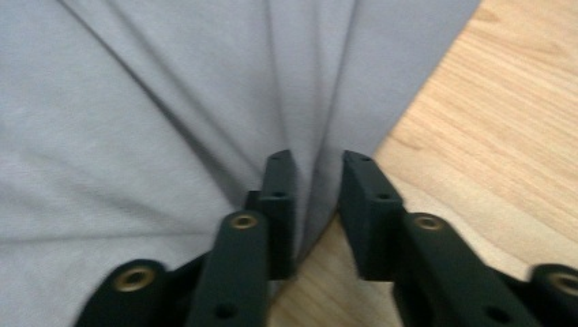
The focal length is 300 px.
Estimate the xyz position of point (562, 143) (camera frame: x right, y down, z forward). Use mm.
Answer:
(121, -9, 130)

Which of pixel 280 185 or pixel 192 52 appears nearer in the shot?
pixel 280 185

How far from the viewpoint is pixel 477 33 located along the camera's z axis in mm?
151

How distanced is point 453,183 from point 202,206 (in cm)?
9.8

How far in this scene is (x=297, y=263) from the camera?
0.103 meters

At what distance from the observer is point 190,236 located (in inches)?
3.53

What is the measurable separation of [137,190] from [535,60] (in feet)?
0.621

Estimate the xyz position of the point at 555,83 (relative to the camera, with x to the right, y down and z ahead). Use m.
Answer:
(0.129, -0.038, 0.142)

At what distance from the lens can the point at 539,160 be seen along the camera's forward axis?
0.415 ft

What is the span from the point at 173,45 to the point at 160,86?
0.081ft

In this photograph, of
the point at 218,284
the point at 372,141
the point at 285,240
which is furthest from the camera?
the point at 372,141

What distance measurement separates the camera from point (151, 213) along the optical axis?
0.092 meters

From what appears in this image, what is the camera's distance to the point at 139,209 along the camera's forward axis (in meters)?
0.092

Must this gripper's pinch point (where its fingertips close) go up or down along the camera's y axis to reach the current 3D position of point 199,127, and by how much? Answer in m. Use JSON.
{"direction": "up", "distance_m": 0.020}

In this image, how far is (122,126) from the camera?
0.361ft

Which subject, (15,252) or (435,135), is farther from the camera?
(435,135)

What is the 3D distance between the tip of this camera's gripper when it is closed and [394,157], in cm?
3.7

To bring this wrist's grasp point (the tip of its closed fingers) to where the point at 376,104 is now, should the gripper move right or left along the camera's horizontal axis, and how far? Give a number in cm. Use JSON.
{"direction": "right", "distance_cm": 2.6}

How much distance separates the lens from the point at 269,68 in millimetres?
125

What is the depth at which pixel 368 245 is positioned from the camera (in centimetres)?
7.3

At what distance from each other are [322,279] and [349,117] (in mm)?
59

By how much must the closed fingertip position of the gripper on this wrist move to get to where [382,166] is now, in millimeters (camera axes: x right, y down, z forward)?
(28, -5, 3)

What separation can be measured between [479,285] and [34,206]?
12.1 centimetres

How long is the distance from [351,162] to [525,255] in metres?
0.082

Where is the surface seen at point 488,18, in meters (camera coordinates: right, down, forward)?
(0.106, -0.077, 0.156)

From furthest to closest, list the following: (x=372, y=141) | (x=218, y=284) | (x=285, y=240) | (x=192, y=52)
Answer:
(x=192, y=52), (x=372, y=141), (x=285, y=240), (x=218, y=284)
